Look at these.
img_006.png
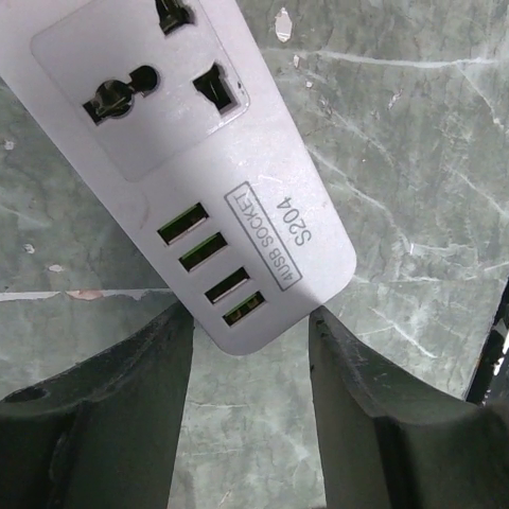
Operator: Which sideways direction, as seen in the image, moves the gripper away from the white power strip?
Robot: Right
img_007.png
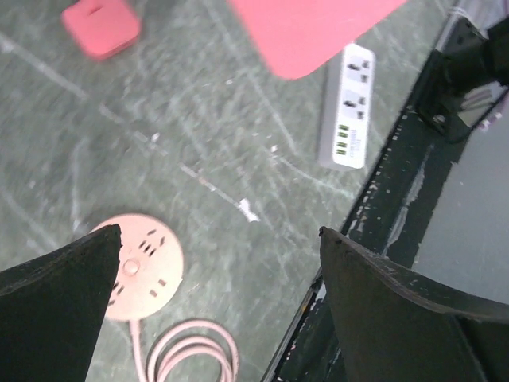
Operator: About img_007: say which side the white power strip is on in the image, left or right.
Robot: Right
